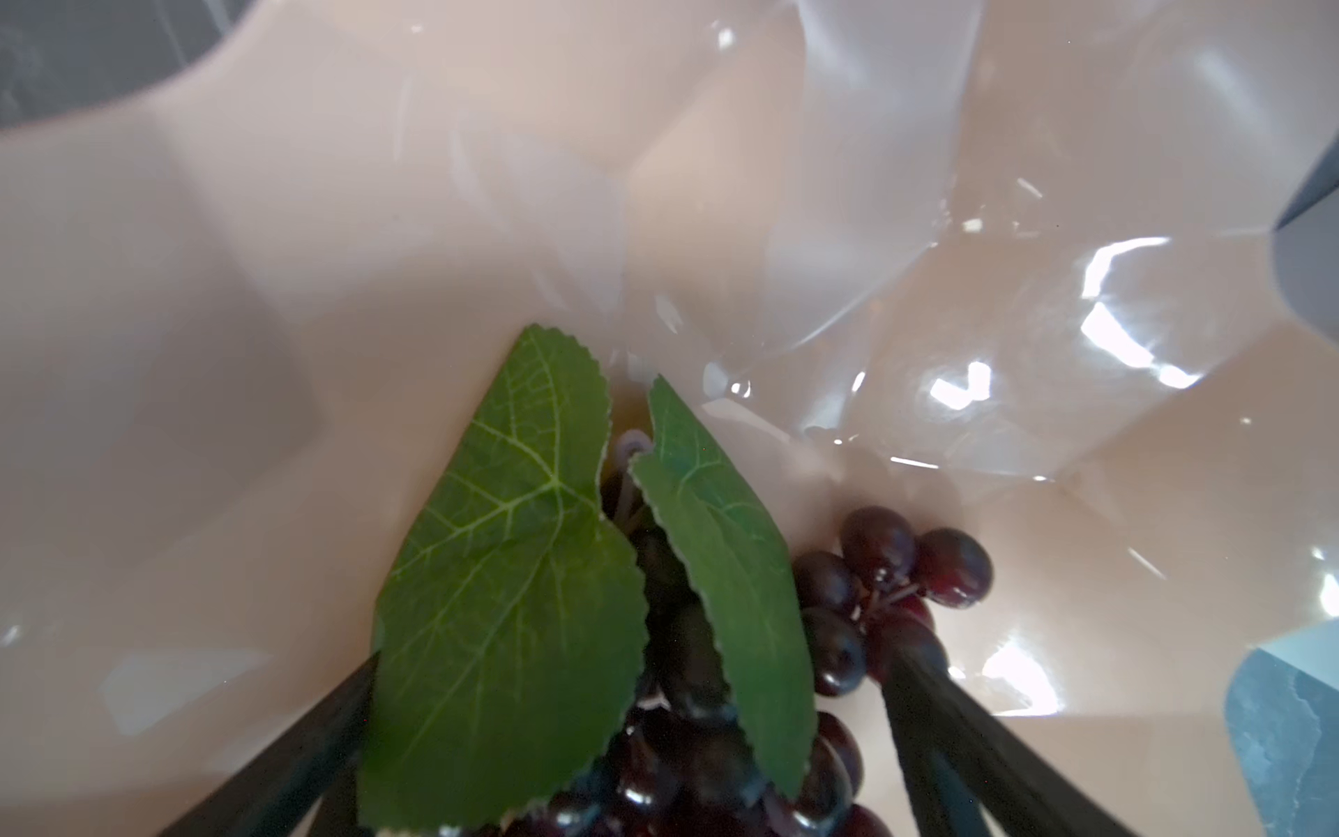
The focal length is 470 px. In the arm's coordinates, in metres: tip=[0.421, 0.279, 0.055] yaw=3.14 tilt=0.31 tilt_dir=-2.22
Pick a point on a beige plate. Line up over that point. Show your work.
Beige plate: at (217, 363)
Where the gripper would land: (658, 676)
Offset right in the picture ~ -0.061 m
Offset up in the picture ~ 0.063 m
Picture right, in the arm's axes = (cos(yaw), sin(yaw)) = (cos(3.14), sin(3.14)) = (-1.000, 0.002)
Picture up, in the arm's axes = (-sin(yaw), cos(yaw)) = (-0.002, -1.000)
Move = offset right * picture right + offset up * picture up = -0.061 * (-1.000, 0.002) + 0.063 * (-0.002, -1.000) = (0.061, -0.063) m
Target = tip + move = (0.421, 0.279) + (0.061, -0.063) = (0.482, 0.216) m
Distance to move = sqrt(0.061**2 + (-0.063)**2) = 0.088 m
Lined up already (within 0.02 m)? 0.088 >= 0.02, so no
